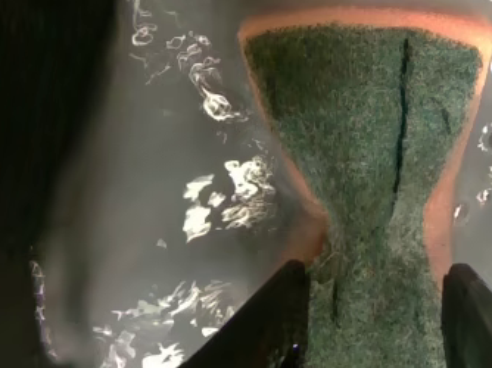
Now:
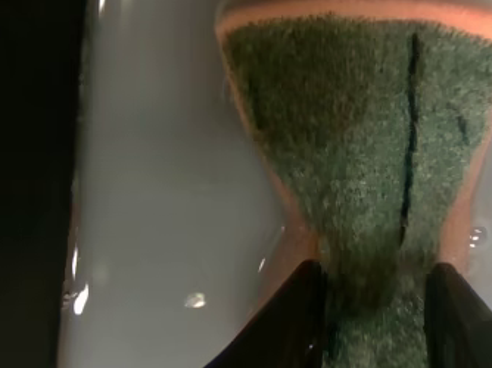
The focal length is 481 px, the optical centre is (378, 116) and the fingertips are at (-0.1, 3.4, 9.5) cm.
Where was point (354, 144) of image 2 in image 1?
[355, 132]
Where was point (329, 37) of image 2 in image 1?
[334, 42]
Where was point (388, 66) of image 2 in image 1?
[383, 67]
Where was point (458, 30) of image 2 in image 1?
[443, 36]
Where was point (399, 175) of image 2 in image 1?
[393, 158]
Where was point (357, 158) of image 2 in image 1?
[358, 143]
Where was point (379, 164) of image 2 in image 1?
[376, 148]
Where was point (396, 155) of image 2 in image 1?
[391, 141]
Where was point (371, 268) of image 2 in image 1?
[370, 236]
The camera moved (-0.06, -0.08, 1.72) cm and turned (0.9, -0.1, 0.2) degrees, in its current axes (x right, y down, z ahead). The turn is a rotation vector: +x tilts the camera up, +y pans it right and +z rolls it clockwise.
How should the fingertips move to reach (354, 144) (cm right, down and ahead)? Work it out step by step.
Match in image 1: (355, 132)
Lens distortion: small
Without the rotation = (355, 132) rotated by (-0.9, 0.1, -0.2) degrees = (356, 140)
Disparity in y = 140 - 144 = -4 px, too small to triangulate
Depth: about 9.0 cm
Right of the camera = (x - centre x) * depth / focal length = (354 - 378) * 9.0 / 481 = -0.4 cm
Down from the camera = (y - centre y) * depth / focal length = (144 - 116) * 9.0 / 481 = 0.5 cm
Offset = (right, down, depth) - fingertips = (-0.4, 0.5, 9.0) - (-0.1, 3.4, 9.5) = (-0.3, -2.9, -0.5) cm
Between the fingers? no
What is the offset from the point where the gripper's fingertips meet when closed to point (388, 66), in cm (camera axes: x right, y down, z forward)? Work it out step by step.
Match in image 1: (383, 67)
Lens distortion: small
Without the rotation = (383, 67) rotated by (-0.9, 0.1, -0.2) degrees = (384, 75)
Disparity in y = 75 - 66 = 9 px, too small to triangulate
Depth: about 8.9 cm
Right of the camera = (x - centre x) * depth / focal length = (388 - 378) * 8.9 / 481 = 0.2 cm
Down from the camera = (y - centre y) * depth / focal length = (66 - 116) * 8.9 / 481 = -0.9 cm
Offset = (right, down, depth) - fingertips = (0.2, -0.9, 8.9) - (-0.1, 3.4, 9.5) = (0.3, -4.3, -0.6) cm
Between the fingers? no
